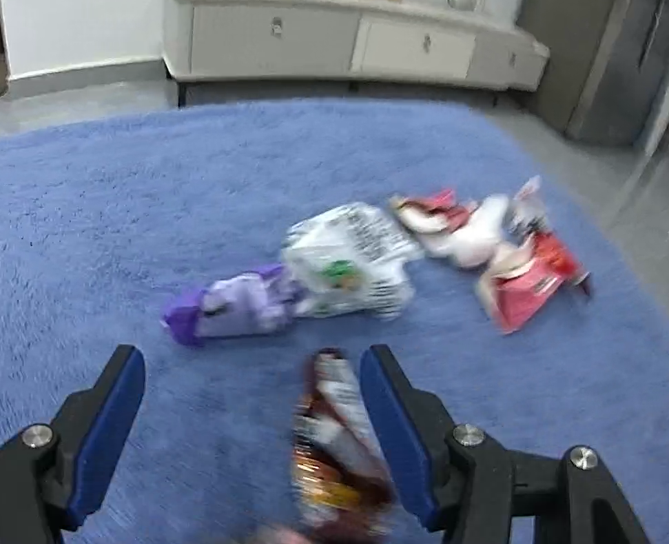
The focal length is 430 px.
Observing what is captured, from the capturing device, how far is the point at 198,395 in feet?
0.625

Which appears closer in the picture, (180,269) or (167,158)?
(180,269)

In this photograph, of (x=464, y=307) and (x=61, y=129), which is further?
(x=61, y=129)

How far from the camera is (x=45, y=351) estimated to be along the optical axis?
180 mm

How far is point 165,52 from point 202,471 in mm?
1464

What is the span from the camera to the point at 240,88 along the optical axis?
140.1 cm

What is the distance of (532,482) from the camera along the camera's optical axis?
7.3cm

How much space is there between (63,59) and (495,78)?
189.2cm

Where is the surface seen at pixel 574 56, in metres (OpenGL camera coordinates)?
(1.288, 1.033, -1.701)

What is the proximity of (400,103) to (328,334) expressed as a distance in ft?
1.094

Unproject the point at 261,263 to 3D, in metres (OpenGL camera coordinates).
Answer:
(-0.045, 0.005, -0.256)

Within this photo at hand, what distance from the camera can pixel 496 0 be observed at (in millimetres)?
1794

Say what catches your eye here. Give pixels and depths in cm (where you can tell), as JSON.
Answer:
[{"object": "blue rug", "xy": [67, 218], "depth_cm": 24.2}, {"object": "dark snack wrapper", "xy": [332, 438]}]

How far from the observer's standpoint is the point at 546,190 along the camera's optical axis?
41.2 centimetres

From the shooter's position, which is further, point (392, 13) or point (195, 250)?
point (392, 13)

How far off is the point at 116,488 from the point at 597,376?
0.981ft

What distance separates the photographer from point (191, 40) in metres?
1.097

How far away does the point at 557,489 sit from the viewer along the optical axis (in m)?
0.070
